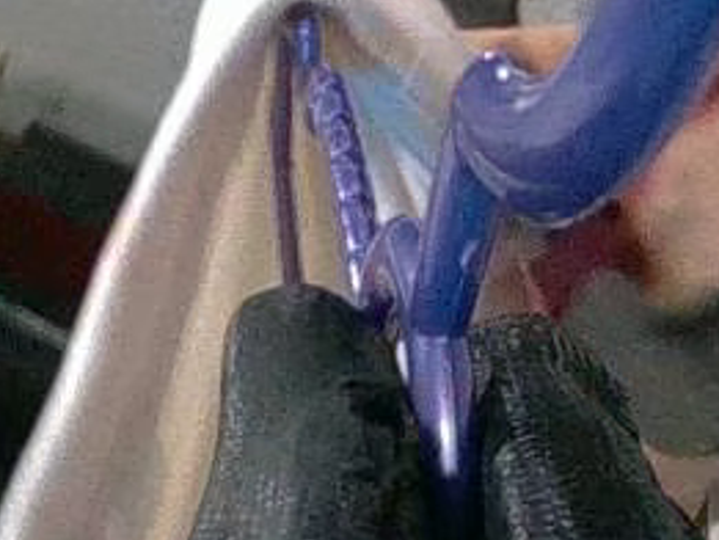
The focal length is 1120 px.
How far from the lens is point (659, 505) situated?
0.07 meters

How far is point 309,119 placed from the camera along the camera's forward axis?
6.07 inches

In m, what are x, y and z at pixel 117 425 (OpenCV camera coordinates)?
(-0.032, 0.021, 0.147)

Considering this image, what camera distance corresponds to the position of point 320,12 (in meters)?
0.16

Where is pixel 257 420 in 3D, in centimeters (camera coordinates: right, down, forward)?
(-0.7, 1.0, 7.3)

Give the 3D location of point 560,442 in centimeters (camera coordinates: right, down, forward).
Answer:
(1.3, 1.1, 7.2)

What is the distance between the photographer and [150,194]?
151 mm

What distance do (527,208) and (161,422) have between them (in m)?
0.10

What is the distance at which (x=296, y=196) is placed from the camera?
0.16 meters

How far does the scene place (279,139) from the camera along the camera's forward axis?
0.516 ft

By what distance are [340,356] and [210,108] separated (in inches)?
3.23

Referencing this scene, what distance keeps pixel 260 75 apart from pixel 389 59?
0.064 feet

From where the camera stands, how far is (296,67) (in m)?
0.16

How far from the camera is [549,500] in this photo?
0.07 m

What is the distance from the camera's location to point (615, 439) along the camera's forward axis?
73mm
